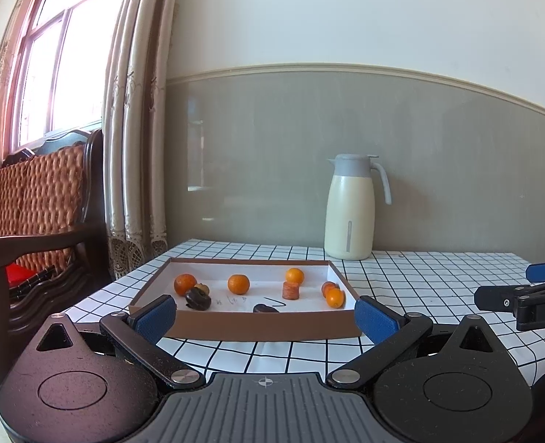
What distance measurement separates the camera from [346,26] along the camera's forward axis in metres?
0.711

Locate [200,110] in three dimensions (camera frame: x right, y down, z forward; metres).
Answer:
(-0.235, -0.365, 0.826)

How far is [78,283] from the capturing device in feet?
2.349

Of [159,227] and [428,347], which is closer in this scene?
[428,347]

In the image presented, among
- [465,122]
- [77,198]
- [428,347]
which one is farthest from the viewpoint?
[77,198]

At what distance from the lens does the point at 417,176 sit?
2.433 feet

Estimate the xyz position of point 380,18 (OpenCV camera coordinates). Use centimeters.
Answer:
(36.7, -68.9, 68.3)

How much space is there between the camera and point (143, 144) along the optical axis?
772mm

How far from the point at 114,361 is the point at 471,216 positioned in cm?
96.2

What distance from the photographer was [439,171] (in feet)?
2.381

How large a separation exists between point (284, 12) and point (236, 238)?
79.7 centimetres

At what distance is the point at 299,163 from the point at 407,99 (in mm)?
404

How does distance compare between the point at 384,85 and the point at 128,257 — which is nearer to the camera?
the point at 384,85

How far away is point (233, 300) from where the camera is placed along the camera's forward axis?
1.492ft

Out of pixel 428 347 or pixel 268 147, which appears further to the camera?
pixel 268 147

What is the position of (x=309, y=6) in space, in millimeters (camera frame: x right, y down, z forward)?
(132, -736, 717)

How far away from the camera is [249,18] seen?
0.757m

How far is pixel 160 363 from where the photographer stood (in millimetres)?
63

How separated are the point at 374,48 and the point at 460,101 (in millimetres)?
329

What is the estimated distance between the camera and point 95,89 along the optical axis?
3.325ft

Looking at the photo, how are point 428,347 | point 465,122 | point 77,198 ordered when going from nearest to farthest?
point 428,347 → point 465,122 → point 77,198

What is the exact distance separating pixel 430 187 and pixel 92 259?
3.641 feet
